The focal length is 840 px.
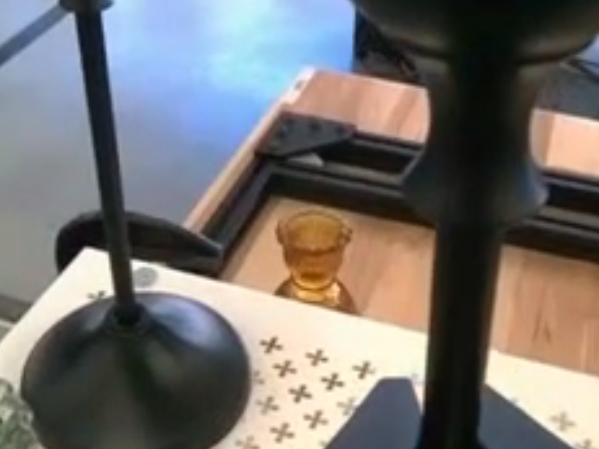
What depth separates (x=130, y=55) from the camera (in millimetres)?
2507

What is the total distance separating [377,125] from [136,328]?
0.457 m

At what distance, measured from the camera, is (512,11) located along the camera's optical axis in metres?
0.067

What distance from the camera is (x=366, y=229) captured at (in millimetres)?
583

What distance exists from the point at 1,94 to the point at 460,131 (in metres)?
2.425

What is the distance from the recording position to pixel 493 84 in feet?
0.232

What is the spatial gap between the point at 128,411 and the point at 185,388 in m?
0.017

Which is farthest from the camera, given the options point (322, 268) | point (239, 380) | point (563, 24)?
point (322, 268)

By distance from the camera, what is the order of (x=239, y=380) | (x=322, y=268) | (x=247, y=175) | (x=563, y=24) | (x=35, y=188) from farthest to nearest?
1. (x=35, y=188)
2. (x=247, y=175)
3. (x=322, y=268)
4. (x=239, y=380)
5. (x=563, y=24)

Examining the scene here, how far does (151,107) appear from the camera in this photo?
228.5 centimetres

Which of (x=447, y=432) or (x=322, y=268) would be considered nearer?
(x=447, y=432)

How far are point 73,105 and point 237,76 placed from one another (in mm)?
451

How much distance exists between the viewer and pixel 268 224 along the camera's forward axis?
22.57 inches

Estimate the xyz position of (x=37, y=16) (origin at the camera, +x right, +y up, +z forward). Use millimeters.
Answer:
(-805, 639, 2709)

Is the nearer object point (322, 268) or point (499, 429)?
point (499, 429)

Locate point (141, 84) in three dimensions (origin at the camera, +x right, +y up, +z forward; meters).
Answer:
(-0.430, 0.383, 2.385)

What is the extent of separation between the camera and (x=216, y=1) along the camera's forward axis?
110.44 inches

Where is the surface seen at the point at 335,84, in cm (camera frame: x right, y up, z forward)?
(3.3, 11.9, 73.0)

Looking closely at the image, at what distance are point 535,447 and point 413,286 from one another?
461mm

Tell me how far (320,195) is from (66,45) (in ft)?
7.037

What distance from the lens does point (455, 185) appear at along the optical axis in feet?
0.249

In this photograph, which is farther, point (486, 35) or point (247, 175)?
point (247, 175)

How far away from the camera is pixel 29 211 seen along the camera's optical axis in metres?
1.932
